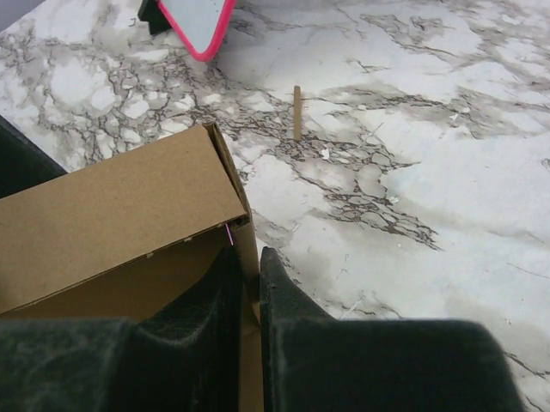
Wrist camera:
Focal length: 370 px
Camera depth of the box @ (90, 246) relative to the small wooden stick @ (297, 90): closer.
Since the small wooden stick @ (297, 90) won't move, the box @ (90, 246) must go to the right in the image to meet it.
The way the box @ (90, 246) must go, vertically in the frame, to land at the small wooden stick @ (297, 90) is up.
